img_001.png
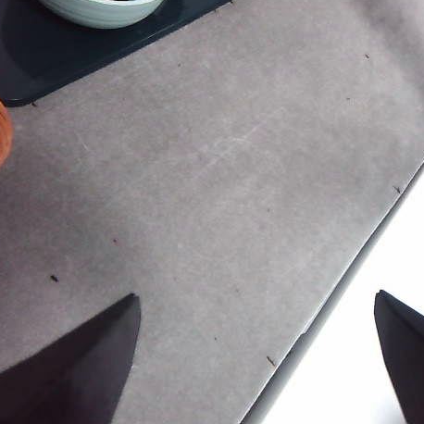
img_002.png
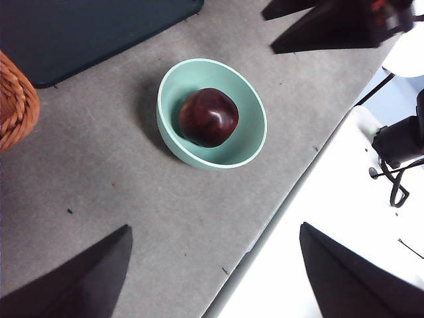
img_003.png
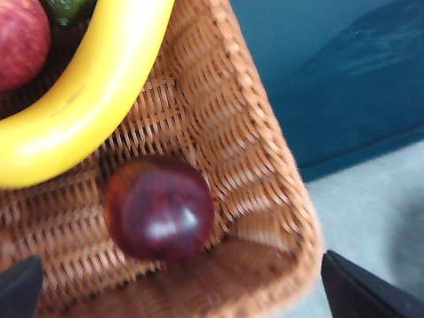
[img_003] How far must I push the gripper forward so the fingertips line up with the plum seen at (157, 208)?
Along the gripper's pointing direction, the plum seen at (157, 208) lies ahead of the fingertips by 7.7 cm.
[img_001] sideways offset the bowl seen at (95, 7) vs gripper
To line the gripper up with the bowl seen at (95, 7), it needs to move 11.0 cm left.
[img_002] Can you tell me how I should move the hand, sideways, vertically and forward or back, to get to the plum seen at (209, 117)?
To land the fingertips on the plum seen at (209, 117), translate the gripper 0.9 cm left, 0.6 cm up and 18.7 cm forward.
